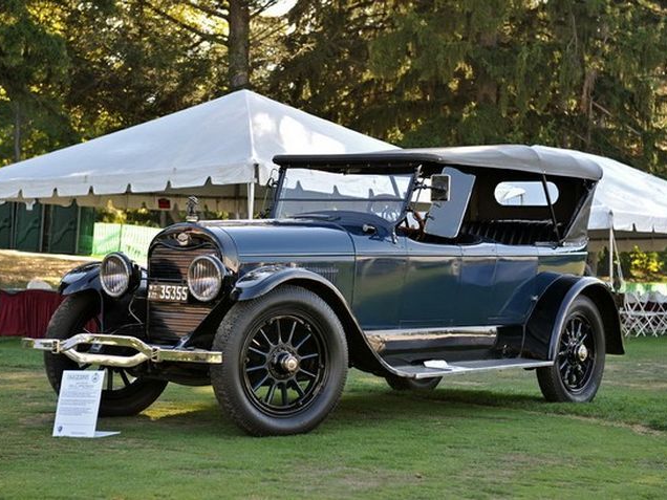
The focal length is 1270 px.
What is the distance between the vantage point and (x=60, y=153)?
17.5m

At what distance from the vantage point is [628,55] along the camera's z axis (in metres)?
27.1

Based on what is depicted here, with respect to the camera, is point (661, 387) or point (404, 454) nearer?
point (404, 454)

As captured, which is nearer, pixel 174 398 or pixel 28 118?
pixel 174 398

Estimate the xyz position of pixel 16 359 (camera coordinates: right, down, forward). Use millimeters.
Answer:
(-3405, 1171, 13559)

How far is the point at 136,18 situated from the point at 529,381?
62.4 feet

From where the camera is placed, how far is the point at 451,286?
922cm

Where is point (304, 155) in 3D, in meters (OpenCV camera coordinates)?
(-0.22, -0.73, 9.84)

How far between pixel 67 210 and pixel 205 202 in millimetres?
22213

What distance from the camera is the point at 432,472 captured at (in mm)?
6777

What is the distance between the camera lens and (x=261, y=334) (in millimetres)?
7974

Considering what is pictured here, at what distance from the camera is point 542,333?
32.4 ft

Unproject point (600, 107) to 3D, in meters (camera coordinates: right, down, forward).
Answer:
(6.32, -3.38, 29.97)

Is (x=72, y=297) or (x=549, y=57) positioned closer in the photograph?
(x=72, y=297)

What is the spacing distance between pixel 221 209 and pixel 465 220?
1016 cm

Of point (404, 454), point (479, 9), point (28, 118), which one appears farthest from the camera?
point (28, 118)

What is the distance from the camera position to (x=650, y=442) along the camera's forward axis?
821 cm

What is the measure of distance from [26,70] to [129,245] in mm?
20789

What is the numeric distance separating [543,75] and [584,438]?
19.9m

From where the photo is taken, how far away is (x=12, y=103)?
28.4m

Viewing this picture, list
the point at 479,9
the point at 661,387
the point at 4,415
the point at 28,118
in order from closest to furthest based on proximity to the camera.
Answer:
the point at 4,415
the point at 661,387
the point at 479,9
the point at 28,118

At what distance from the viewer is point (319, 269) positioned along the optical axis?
8320 mm

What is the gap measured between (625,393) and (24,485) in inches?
267
